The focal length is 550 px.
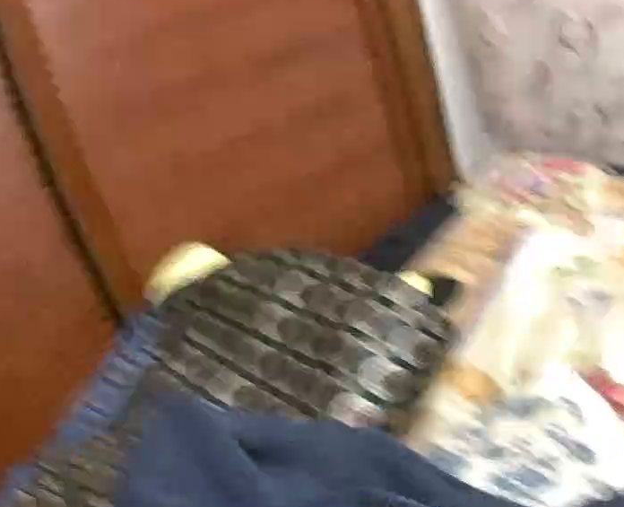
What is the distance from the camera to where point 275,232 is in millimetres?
962

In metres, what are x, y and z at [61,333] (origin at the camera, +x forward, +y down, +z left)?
(0.747, 0.097, 0.368)

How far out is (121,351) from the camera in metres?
0.34

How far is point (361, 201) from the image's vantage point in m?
1.10

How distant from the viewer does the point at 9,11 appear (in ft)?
2.01

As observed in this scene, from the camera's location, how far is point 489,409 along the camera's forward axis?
606 millimetres

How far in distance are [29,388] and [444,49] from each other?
184.6 centimetres

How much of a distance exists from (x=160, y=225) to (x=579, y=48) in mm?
1526

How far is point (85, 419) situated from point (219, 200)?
1.960ft

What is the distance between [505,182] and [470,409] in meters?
0.70

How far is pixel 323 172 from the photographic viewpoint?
102.7 centimetres

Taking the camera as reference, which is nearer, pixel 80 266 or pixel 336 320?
pixel 336 320

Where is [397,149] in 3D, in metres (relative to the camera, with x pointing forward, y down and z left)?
(1.170, -0.227, -0.176)

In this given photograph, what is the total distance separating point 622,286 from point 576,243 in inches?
6.87

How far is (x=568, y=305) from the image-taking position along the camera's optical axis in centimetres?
77.5

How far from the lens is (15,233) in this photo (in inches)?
27.35

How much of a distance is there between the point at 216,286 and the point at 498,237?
0.78 metres

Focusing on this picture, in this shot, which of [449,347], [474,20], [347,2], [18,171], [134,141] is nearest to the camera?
[449,347]

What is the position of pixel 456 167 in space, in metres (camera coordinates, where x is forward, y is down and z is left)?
(2.125, -0.353, -0.555)

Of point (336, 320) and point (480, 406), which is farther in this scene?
point (480, 406)

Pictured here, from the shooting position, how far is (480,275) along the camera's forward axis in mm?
872

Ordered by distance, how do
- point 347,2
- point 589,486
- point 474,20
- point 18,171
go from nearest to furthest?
point 589,486 < point 18,171 < point 347,2 < point 474,20

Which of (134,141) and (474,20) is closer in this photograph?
(134,141)
